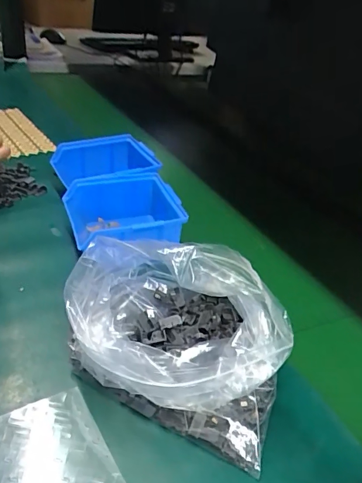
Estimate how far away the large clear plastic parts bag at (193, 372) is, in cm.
37.7
